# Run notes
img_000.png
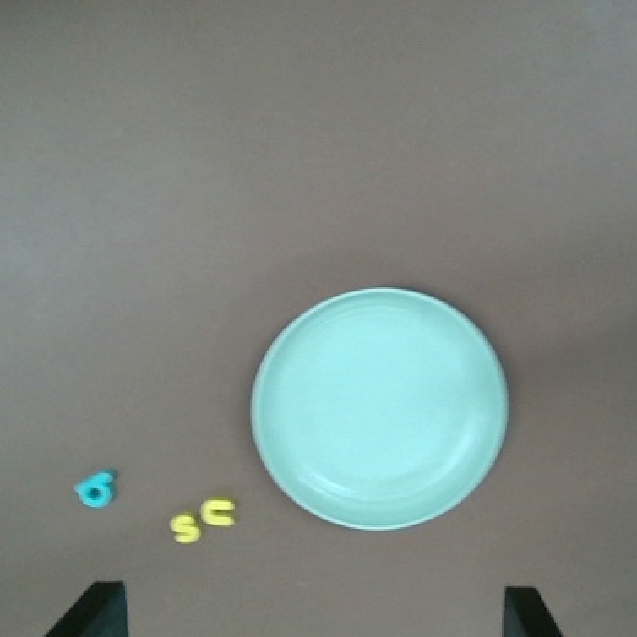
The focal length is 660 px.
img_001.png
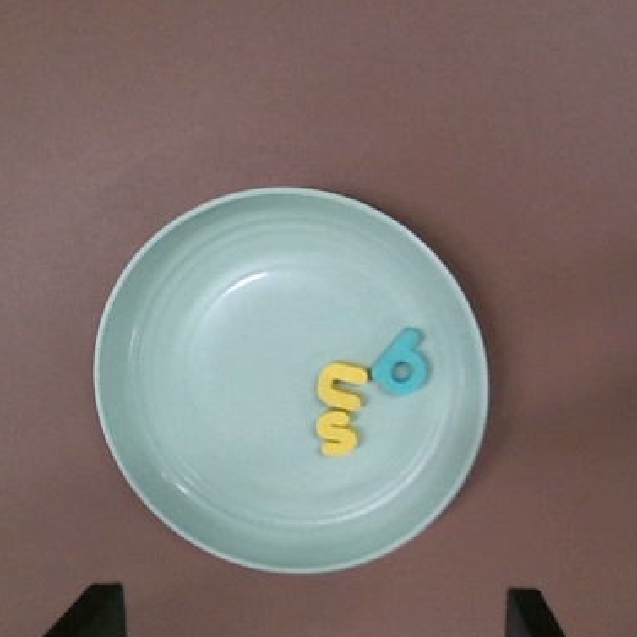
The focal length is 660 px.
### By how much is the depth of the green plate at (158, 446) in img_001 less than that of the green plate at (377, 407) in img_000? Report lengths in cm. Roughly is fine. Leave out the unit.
18

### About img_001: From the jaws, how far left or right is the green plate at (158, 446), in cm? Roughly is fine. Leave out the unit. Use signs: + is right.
-10

